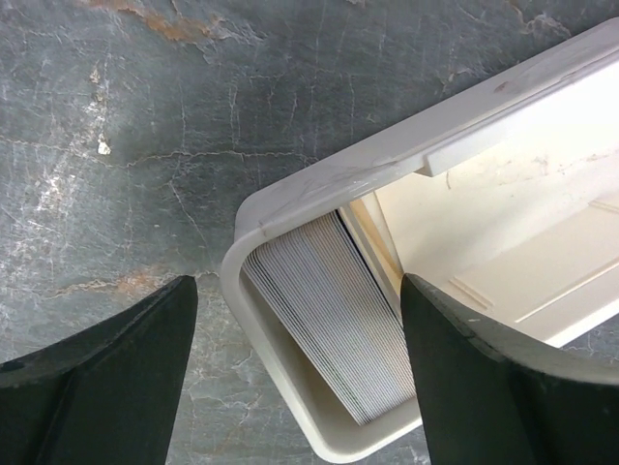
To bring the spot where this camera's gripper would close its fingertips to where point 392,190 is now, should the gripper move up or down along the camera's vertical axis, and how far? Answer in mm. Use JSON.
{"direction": "up", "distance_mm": 38}

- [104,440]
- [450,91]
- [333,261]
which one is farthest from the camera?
[450,91]

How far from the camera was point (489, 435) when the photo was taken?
80 mm

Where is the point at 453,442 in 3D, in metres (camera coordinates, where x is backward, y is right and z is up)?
(-0.098, 0.034, -0.049)

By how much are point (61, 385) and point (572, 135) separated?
0.747ft

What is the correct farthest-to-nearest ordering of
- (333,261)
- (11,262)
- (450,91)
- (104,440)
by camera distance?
(450,91) → (11,262) → (333,261) → (104,440)

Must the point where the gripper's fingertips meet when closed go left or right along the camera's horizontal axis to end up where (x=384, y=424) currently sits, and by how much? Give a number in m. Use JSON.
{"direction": "right", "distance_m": 0.033}

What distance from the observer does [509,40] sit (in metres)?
0.185

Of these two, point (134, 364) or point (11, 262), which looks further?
point (11, 262)

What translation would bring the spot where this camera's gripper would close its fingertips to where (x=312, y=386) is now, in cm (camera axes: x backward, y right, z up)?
(0.0, 0.6, -3.6)

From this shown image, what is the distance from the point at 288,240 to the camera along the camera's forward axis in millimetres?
127

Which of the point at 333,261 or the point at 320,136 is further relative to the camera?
the point at 320,136

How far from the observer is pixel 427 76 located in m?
0.180

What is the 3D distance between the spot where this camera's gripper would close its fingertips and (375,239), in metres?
0.057

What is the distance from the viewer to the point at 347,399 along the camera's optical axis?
15.2cm

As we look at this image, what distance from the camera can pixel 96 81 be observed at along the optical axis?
0.481 ft

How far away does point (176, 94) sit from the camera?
0.508ft

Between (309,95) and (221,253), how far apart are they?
2.94 inches

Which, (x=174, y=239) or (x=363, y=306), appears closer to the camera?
(x=363, y=306)

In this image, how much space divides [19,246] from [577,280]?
0.226 meters

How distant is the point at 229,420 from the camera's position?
0.677 feet

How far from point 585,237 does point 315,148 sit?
13.6 centimetres

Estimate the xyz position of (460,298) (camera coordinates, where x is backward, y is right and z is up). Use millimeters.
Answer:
(-195, 70, -31)

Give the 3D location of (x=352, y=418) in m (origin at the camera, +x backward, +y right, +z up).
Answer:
(-0.158, 0.016, -0.070)

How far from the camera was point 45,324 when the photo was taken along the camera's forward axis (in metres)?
0.167

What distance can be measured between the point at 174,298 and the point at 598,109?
0.695ft

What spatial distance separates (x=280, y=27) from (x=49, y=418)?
14.6 centimetres
